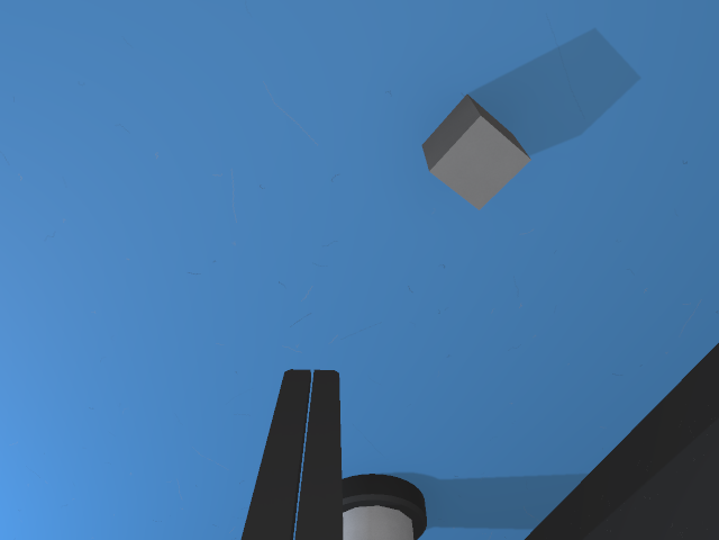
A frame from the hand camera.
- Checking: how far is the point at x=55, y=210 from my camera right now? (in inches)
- It's roughly 10.2 inches from the lens.
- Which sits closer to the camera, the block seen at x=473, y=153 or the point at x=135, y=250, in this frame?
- The block seen at x=473, y=153 is closer.
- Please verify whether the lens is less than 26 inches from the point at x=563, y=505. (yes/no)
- no
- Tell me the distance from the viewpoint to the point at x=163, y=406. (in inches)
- 13.7 inches from the camera.
